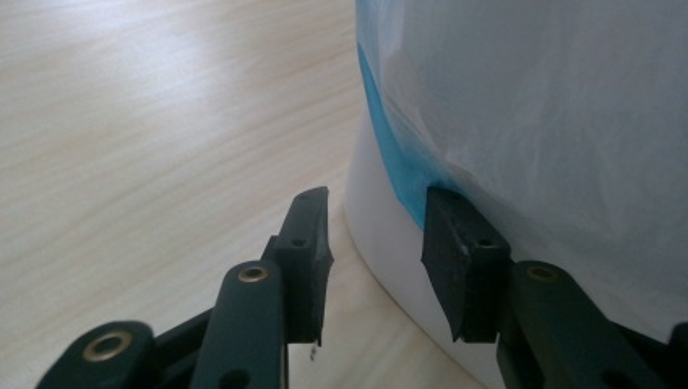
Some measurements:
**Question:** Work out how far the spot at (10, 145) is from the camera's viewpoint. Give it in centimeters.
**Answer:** 19 cm

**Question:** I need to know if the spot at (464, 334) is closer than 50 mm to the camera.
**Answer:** no

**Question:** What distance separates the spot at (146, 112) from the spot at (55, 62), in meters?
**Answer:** 0.08 m

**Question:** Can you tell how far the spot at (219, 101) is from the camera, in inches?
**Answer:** 9 in

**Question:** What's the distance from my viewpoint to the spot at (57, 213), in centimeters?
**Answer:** 17 cm

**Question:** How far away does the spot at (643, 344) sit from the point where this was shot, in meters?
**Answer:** 0.06 m

